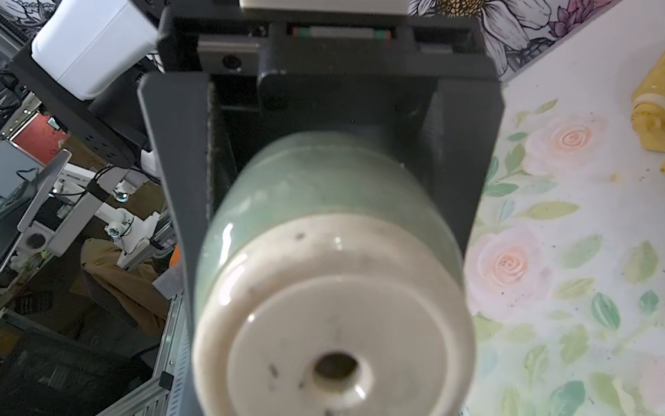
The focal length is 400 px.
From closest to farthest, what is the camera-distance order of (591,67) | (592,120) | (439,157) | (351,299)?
(351,299), (439,157), (592,120), (591,67)

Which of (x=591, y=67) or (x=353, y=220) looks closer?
(x=353, y=220)

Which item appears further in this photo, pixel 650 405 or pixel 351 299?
pixel 650 405

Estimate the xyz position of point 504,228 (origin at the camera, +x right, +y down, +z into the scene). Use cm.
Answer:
(21.0, 2.5, 48.4)

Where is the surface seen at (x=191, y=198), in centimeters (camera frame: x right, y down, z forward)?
(-3.9, -0.2, 10.9)

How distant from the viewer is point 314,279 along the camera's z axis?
0.210 feet

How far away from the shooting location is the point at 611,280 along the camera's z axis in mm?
372

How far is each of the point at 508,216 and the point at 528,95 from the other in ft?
0.688

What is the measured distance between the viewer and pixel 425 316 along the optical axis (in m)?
0.068

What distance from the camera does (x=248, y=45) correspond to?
12.7cm

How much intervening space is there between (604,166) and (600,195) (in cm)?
3.7

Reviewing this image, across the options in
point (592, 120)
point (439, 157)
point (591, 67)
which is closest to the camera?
point (439, 157)

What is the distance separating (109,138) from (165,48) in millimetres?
288

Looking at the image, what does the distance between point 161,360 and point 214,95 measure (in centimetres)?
82.6

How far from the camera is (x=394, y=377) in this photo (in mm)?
70

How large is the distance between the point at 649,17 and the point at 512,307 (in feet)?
1.361

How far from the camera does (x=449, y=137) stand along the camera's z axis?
0.120 meters

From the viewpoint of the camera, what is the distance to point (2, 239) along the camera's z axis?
49.3cm

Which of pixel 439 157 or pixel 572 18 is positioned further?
pixel 572 18

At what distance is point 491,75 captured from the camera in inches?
4.87

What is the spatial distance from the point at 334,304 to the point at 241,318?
0.015m

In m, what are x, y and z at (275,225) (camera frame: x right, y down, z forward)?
(-0.010, 0.003, 0.070)

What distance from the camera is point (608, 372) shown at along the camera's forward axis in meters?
0.331
